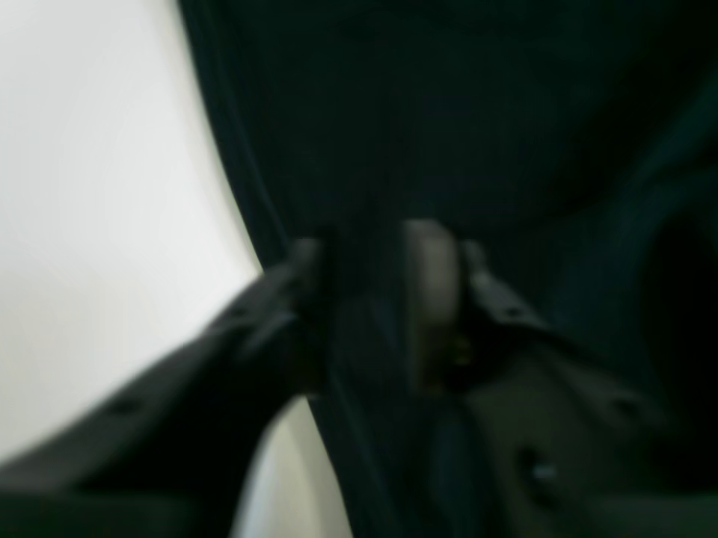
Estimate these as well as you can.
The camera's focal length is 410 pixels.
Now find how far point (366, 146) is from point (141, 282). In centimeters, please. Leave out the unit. 14.7
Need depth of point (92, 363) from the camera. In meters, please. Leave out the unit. 0.236
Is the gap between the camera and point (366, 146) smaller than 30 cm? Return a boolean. True
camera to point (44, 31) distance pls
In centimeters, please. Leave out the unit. 29.1
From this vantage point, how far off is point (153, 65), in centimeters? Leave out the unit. 25.9
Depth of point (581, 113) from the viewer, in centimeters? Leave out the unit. 17.6
